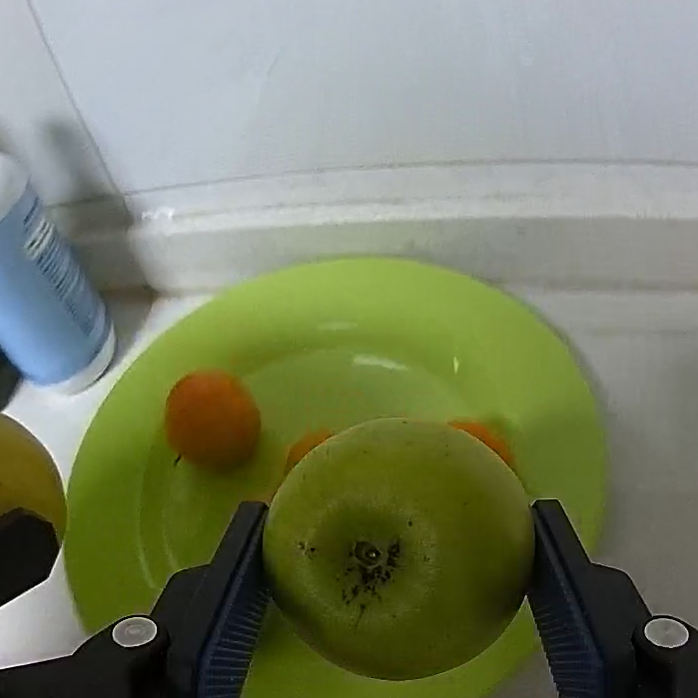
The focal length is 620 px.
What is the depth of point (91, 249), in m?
0.329
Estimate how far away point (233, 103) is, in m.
0.261
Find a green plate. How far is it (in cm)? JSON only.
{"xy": [331, 344], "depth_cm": 28.5}
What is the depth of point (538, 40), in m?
0.218
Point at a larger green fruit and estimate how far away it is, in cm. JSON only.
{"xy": [397, 537], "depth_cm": 9.5}
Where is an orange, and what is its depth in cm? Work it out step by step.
Pixel: (215, 420)
Edges: (212, 369), (212, 468)
Apparent size = 468 − 369 = 99 px
True size ≈ 4.0 cm
Distance from the camera = focal length × true size / apparent size = 620 × 4.0 / 99 = 25.1 cm
